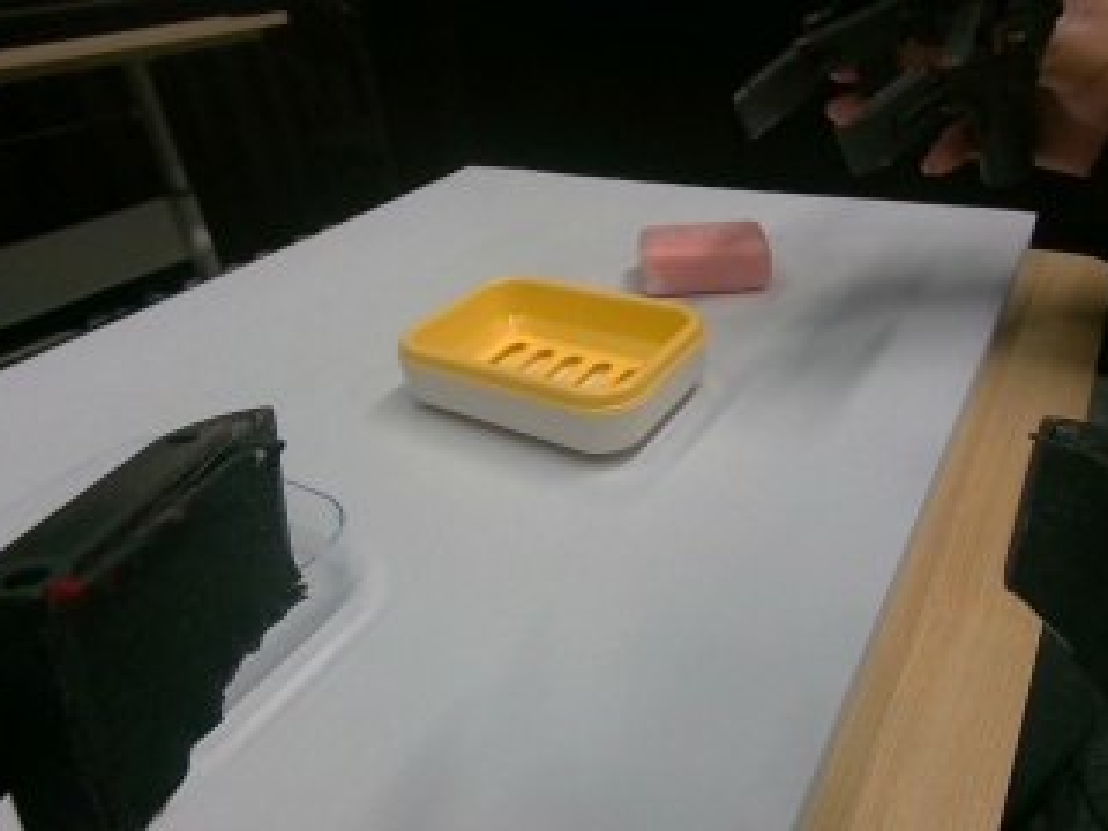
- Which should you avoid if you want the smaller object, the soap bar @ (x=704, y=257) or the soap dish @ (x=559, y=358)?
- the soap dish
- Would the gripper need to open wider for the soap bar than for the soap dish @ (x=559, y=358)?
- no
